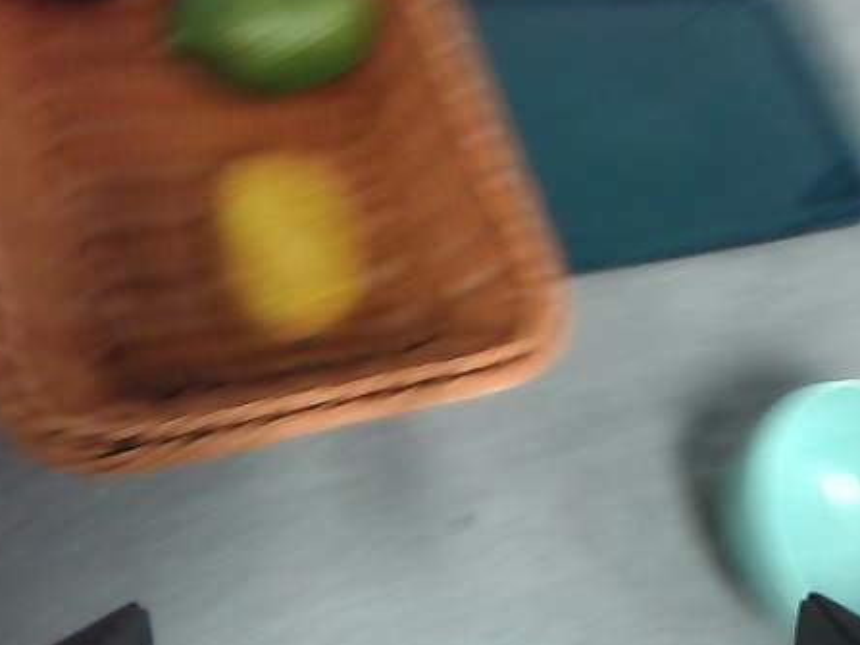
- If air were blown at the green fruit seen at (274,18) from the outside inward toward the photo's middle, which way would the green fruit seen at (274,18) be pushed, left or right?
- Right
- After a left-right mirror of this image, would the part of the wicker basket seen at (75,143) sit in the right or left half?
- Right
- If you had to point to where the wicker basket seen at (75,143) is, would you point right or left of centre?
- Left
